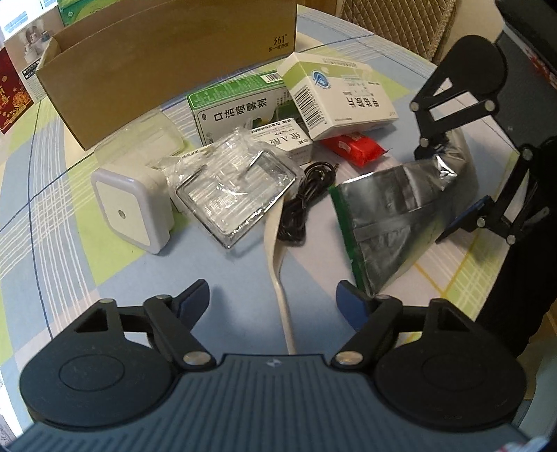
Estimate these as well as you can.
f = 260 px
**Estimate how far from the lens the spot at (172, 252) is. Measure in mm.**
Roughly 192 mm.

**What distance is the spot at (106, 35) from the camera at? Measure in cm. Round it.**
I'd say 17 cm.

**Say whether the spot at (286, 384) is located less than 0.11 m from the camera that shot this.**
Yes

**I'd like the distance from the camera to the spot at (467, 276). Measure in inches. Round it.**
Depth: 7 in.

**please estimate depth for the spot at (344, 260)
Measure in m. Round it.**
Looks like 0.19 m.

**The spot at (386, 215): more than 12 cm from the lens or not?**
Yes

